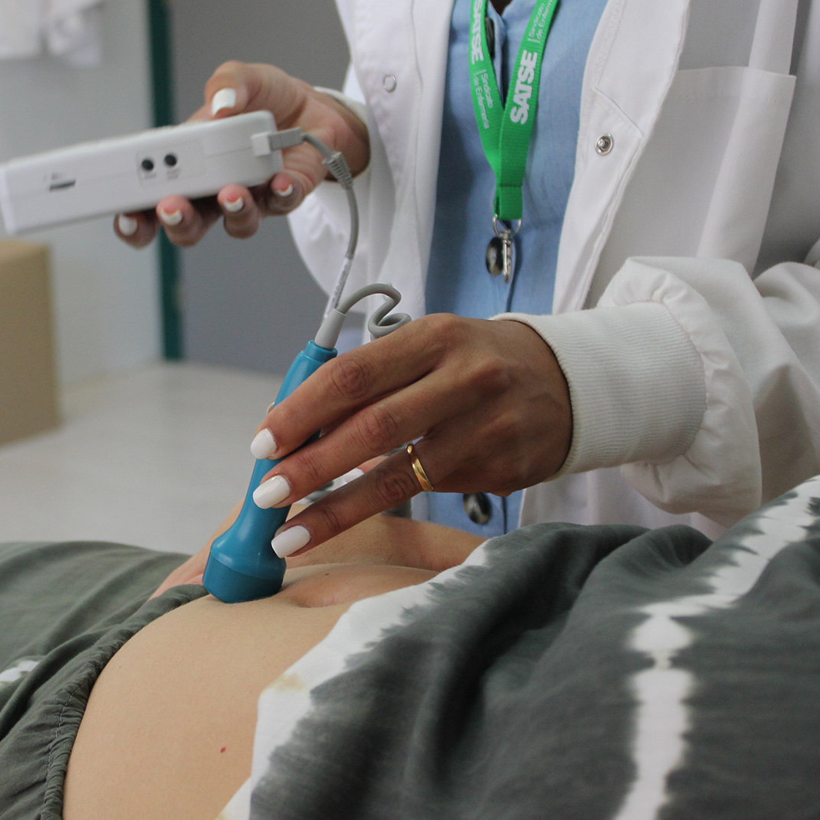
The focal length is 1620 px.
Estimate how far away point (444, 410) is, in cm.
68.4
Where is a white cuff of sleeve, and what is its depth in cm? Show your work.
Position in the image: (625, 383)
Edges: (581, 311), (672, 458)
Span in pixels = √((672 - 581)² + (458 - 311)²) = 173 px
Actual span ≈ 7.9 cm
Depth = focal length × actual span / span in pixels = 1620 × 7.9 / 173 = 74.0 cm
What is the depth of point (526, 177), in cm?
92.0
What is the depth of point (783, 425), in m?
0.781
